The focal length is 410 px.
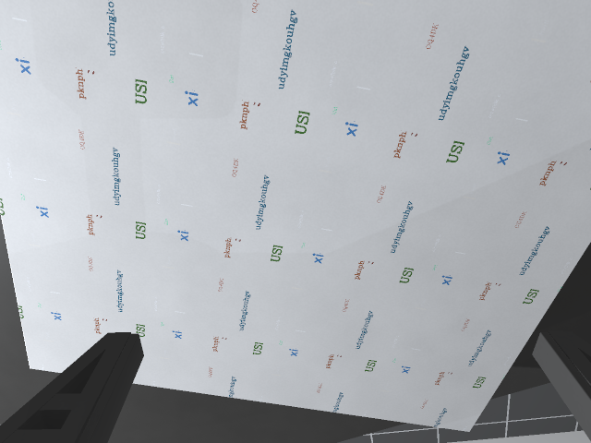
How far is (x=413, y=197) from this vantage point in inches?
6.24

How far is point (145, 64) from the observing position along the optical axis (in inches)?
5.39

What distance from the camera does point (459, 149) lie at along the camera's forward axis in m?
0.149

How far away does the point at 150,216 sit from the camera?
0.542 ft

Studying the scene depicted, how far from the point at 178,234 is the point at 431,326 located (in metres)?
0.121

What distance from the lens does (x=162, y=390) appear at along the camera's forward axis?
0.291 meters

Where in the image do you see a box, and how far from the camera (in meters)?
[296,191], 0.158 meters

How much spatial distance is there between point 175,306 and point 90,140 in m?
0.081

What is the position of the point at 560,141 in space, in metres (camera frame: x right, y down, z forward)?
(0.094, -0.028, 0.146)

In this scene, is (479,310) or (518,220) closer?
(518,220)

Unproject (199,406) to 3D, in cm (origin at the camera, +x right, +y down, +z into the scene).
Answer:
(-7.0, 13.4, 29.9)

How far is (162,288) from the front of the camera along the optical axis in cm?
18.3

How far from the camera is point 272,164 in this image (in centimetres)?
15.3

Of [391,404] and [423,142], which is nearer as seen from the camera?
[423,142]

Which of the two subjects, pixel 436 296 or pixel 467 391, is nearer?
pixel 436 296

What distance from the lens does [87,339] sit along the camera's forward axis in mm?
200

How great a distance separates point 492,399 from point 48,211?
0.981 feet

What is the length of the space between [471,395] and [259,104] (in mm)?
180
